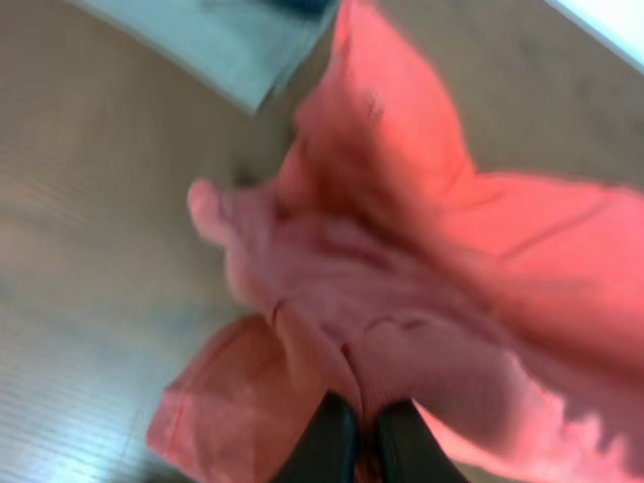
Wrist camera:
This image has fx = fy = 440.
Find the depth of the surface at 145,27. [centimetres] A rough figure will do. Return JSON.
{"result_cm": 39}
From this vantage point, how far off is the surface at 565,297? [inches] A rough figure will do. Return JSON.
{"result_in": 18}
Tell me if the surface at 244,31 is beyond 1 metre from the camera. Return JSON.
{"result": false}
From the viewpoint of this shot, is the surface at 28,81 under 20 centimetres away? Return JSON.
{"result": false}
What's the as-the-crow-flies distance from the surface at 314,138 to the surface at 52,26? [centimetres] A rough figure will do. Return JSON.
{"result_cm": 23}
